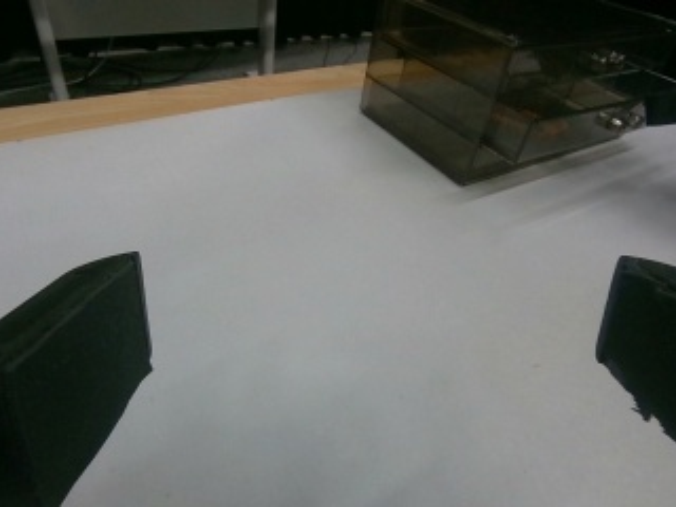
What's the depth to pixel [163, 438], in inches? Format: JSON
=> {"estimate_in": 6.9}
Camera distance of pixel [503, 470], in inches? Format: JSON
=> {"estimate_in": 7.3}
which one closer to camera, pixel [379, 142] or pixel [301, 28]? Format: JSON
=> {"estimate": "pixel [379, 142]"}
Estimate the camera's range to pixel [605, 34]. Use inches. Format: JSON
=> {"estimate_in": 13.0}
Depth to pixel [182, 148], please. Use inches. Format: JSON
=> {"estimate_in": 13.1}
Tell me how far into the scene pixel [457, 385] sits, measured from the camera. Use inches. Format: JSON
=> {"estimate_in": 8.4}
Pixel [457, 385] to pixel [605, 34], how far, in inches? Format: JSON
=> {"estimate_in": 11.1}
